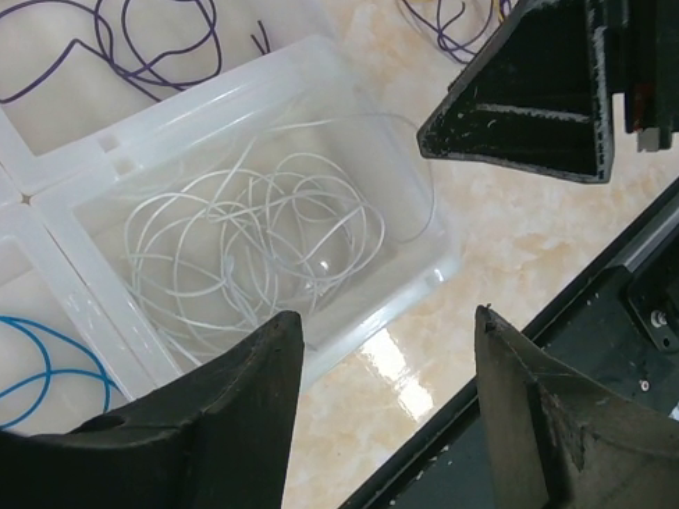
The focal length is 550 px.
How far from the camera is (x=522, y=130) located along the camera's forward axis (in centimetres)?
19.1

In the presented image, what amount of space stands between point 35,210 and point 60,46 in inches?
4.96

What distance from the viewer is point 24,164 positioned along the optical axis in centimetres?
20.4

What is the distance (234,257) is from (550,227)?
0.23m

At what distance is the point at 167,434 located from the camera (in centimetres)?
6.8

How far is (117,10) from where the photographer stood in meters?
0.30

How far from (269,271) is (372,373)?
0.09 m

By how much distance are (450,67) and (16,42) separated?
0.26 m

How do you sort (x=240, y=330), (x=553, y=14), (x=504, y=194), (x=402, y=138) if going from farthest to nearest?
(x=504, y=194)
(x=402, y=138)
(x=240, y=330)
(x=553, y=14)

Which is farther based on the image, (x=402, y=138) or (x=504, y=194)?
(x=504, y=194)

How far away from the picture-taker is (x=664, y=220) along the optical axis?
0.43m

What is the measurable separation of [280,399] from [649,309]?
0.37m

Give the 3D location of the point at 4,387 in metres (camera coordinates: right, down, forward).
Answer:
(-0.153, 0.061, 0.259)

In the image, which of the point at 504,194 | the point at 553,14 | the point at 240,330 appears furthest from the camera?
the point at 504,194

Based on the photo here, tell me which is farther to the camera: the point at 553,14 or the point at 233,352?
the point at 553,14

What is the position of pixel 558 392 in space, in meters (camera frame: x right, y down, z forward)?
(0.035, 0.022, 0.085)

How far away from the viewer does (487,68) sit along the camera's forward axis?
0.602ft

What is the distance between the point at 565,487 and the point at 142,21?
312mm

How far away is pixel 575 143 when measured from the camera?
181 millimetres

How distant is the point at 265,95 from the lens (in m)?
0.24

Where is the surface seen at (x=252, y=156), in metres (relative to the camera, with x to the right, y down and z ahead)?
(-0.049, -0.055, 0.312)

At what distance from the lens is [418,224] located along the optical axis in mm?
306
